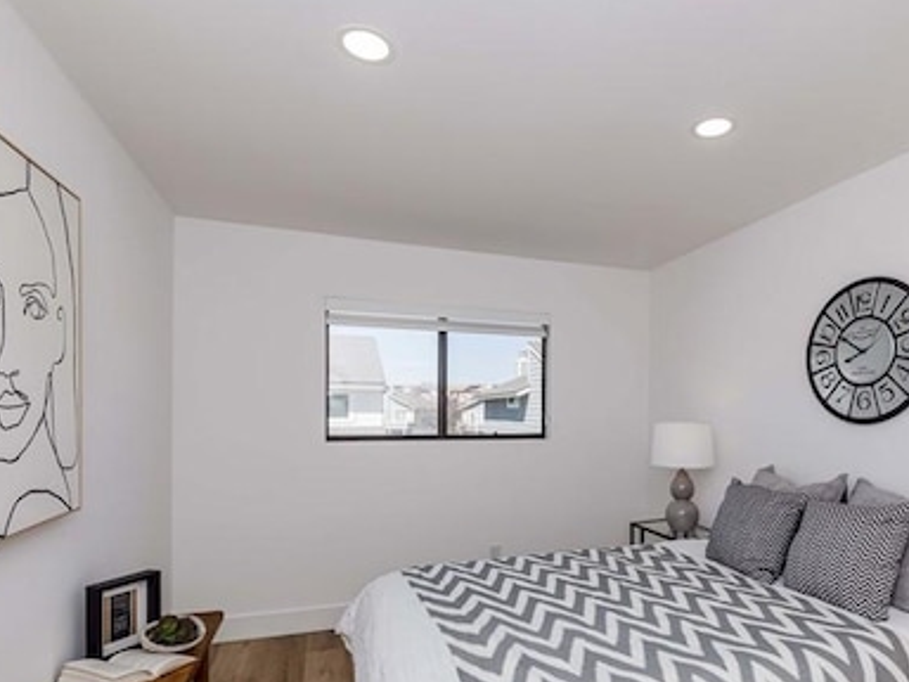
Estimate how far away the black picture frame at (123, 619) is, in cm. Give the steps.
Opposite edges: (159, 570), (86, 656)
Real size ≈ 39.6 cm
Size in pixels = √((159 − 86)² + (656 − 570)²) = 113 px
Focal length ≈ 570 px
Depth = focal length × real size ÷ size in pixels = 570 × 39.6 ÷ 113 = 199.8 cm
